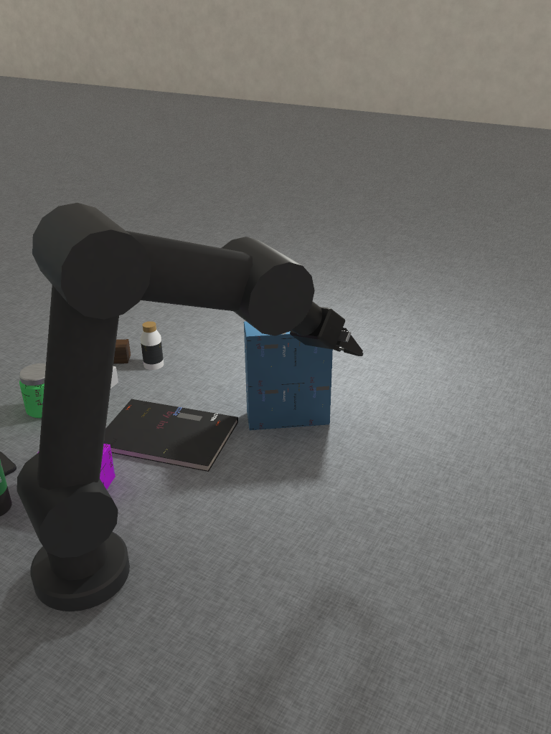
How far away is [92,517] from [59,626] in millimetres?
173

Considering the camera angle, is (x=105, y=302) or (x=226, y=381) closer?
(x=105, y=302)

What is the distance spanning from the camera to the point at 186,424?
1364mm

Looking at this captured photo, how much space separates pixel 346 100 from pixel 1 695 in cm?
393.0

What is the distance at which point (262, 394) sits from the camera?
132.8cm

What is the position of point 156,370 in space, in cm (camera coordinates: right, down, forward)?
(-27.2, 0.7, 157.0)

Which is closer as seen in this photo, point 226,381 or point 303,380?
point 303,380

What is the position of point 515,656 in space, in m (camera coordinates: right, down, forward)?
(0.322, 0.389, 0.924)

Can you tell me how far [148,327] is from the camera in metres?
1.52

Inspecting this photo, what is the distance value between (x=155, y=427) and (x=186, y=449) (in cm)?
9.8

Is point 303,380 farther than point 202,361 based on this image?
No

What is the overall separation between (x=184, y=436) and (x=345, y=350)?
37.9 centimetres

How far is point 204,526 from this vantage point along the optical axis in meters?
1.14

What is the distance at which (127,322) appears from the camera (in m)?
1.77

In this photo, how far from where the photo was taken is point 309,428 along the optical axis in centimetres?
137.3

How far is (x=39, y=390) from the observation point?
53.96 inches

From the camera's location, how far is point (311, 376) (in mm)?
1319

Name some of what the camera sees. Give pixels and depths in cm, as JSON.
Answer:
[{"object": "bottle", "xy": [151, 347], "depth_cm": 154.1}, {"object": "block", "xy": [122, 351], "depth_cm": 158.0}]
